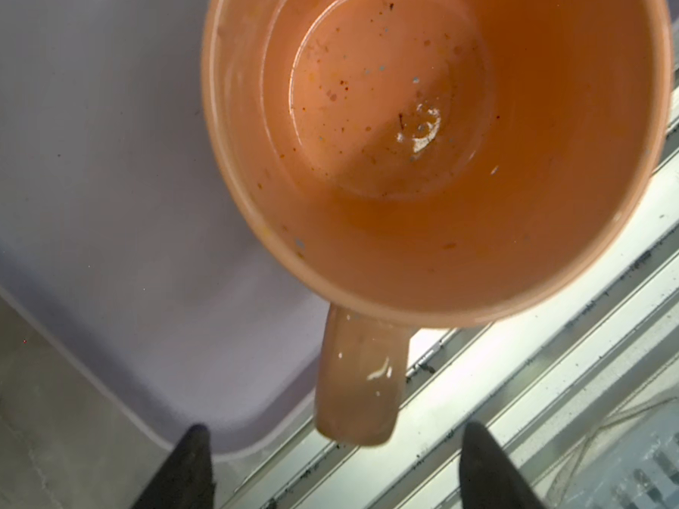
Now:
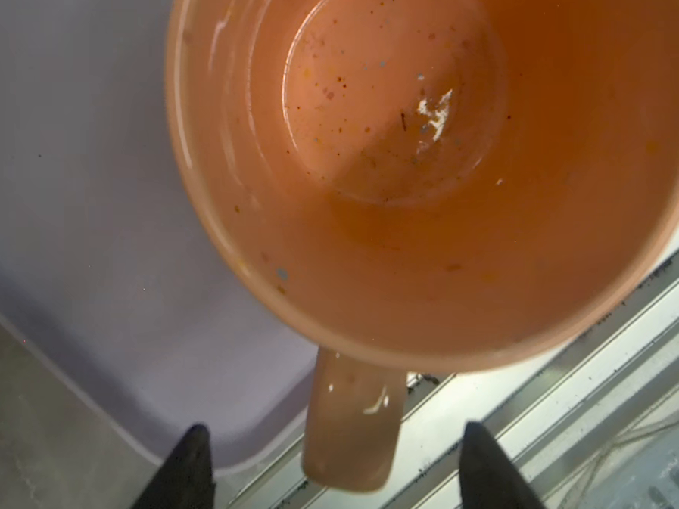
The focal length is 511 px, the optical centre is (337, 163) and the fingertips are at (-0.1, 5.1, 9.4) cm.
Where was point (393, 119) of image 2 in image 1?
[391, 119]
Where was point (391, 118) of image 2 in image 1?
[390, 118]
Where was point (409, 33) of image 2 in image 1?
[406, 40]
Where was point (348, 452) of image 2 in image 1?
[356, 408]
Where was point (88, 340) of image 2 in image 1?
[100, 331]
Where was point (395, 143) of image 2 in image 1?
[393, 141]
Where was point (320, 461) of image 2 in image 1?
[332, 418]
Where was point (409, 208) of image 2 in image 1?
[406, 201]
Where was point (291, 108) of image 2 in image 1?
[297, 109]
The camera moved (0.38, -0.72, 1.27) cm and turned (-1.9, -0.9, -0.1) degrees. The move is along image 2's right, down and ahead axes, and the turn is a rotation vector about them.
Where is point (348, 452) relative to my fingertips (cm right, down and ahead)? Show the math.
In image 1: (356, 408)
Lens distortion: small
Corrected for the turn = (356, 408) rotated by (1.9, 0.9, 0.1) degrees = (363, 388)
Parallax in y = 388 − 452 = -64 px
Pixels from centre = 388 − 163 = 225 px
Depth = (focal length × move down − pixels from centre × move ahead) / parallax = (511 × (-0.72) − 225 × 1.27) / (-64) = (-367.92 − 285.75) / (-64) = -653.67 / (-64) = 10.2 cm
Right of the camera ≈ 0.2 cm
Down from the camera ≈ 5.4 cm
From the fingertips = (right, down, depth) − fingertips = (0.2, 5.4, 10.2) − (-0.1, 5.1, 9.4) = (0.3, 0.3, 0.8) cm
Between the fingers? maybe
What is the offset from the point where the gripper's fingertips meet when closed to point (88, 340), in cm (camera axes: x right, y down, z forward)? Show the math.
In image 1: (100, 331)
Lens distortion: small
Corrected for the turn = (100, 331) rotated by (1.9, 0.9, 0.1) degrees = (112, 311)
Parallax in y = 311 − 340 = -29 px
Pixels from centre = 311 − 163 = 148 px
Depth = (focal length × move down − pixels from centre × move ahead) / parallax = (511 × (-0.72) − 148 × 1.27) / (-29) = (-367.92 − 187.96) / (-29) = -555.88 / (-29) = 19.2 cm
Right of the camera ≈ -9.4 cm
Down from the camera ≈ 6.2 cm
From the fingertips = (right, down, depth) − fingertips = (-9.4, 6.2, 19.2) − (-0.1, 5.1, 9.4) = (-9.3, 1.1, 9.8) cm
Between the fingers? no
